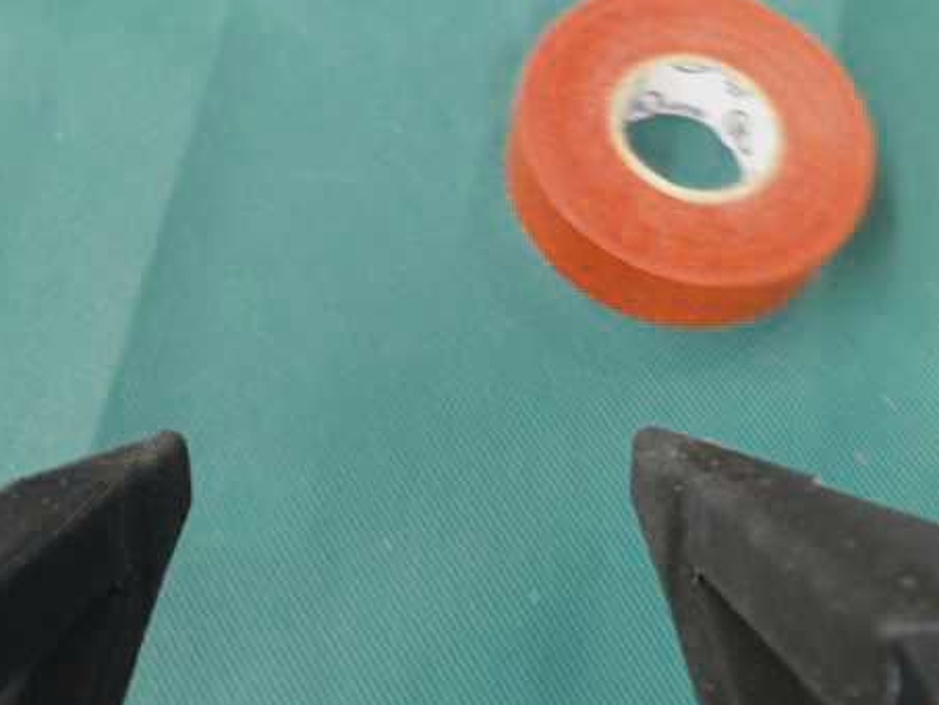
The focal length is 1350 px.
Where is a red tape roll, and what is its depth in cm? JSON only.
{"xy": [674, 254], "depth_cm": 26.5}
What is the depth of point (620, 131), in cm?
29.6
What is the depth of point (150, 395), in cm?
26.3
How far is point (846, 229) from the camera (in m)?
0.271
